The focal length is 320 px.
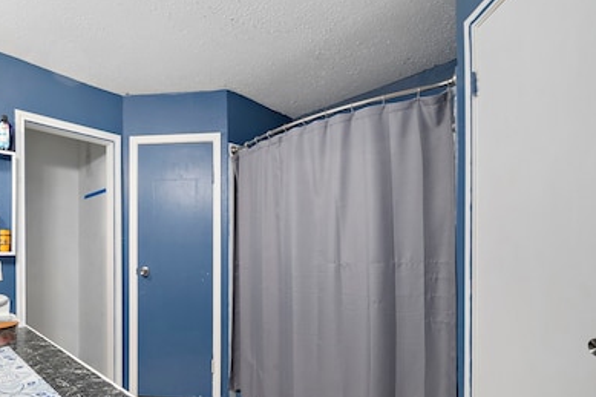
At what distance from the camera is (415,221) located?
1.70 meters

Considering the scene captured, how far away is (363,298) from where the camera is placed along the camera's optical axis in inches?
68.5

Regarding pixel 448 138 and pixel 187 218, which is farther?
pixel 187 218

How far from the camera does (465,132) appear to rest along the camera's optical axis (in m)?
1.46

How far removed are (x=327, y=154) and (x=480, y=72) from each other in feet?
2.51

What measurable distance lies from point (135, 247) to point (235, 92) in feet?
4.67

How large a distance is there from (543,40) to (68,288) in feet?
11.0

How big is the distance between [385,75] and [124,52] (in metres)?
1.75

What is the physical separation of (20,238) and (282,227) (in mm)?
1651

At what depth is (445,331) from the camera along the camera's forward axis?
1.58 metres

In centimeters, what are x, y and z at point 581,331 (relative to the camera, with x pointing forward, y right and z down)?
(98, 70, 36)

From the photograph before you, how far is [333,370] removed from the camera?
68.7 inches

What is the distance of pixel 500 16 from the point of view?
1.36 metres

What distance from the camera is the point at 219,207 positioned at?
2.36m

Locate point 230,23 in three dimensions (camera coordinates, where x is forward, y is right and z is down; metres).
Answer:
(1.80, -0.40, -0.90)

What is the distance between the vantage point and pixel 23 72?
1.77 metres

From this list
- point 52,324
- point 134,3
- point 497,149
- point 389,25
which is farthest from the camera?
point 52,324

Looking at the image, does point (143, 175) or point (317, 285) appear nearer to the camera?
point (317, 285)

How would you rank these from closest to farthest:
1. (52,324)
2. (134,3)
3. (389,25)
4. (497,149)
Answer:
(497,149), (134,3), (389,25), (52,324)

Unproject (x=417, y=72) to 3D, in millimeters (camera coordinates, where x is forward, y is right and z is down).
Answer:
(2576, 726, -804)

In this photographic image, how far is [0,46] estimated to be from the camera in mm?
1634

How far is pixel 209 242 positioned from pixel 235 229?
0.76 feet

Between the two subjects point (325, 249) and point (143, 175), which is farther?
point (143, 175)
